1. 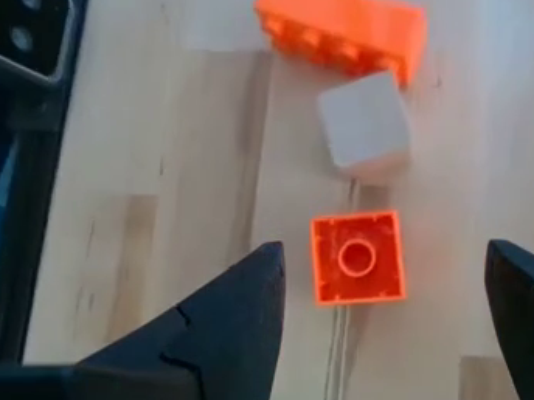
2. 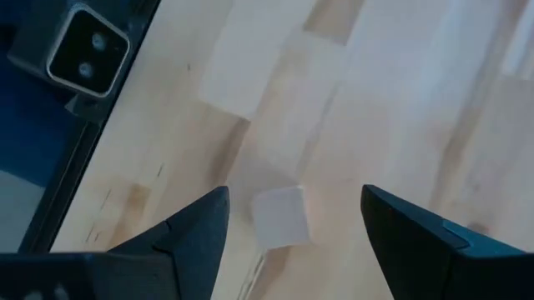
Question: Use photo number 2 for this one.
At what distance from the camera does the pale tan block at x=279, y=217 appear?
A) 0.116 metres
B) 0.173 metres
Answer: B

